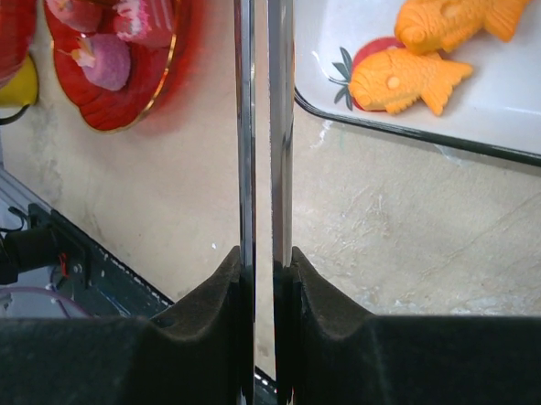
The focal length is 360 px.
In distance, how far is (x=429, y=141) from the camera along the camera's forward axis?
0.196 m

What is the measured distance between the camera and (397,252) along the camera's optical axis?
236 millimetres

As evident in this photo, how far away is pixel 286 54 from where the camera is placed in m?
0.090

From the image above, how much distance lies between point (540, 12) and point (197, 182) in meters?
0.274

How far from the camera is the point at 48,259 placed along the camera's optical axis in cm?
53.9

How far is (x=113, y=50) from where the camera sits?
1.180 ft

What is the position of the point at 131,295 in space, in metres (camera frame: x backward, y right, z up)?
(-0.460, -0.180, -0.121)

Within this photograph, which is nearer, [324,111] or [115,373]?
[115,373]

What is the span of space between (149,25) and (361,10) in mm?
177

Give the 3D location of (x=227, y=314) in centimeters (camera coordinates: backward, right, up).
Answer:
(-8.1, -1.0, -2.6)

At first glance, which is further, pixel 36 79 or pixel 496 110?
pixel 36 79

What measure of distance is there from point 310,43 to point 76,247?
45.1cm

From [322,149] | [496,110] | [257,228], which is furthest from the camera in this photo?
[257,228]

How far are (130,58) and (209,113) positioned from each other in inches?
4.95

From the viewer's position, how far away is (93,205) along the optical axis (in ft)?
1.598

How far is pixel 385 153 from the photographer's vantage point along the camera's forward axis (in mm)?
230

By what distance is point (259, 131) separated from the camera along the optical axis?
0.289m

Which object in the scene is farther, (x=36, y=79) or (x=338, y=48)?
(x=36, y=79)

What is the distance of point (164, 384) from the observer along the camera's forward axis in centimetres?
3.8

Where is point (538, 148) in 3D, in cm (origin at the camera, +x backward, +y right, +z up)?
(-17.2, 12.9, 2.6)

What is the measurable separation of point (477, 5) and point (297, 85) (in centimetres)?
10.8

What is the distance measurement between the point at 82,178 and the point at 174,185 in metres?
0.201

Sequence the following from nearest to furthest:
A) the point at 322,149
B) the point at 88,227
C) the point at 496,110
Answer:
1. the point at 496,110
2. the point at 322,149
3. the point at 88,227
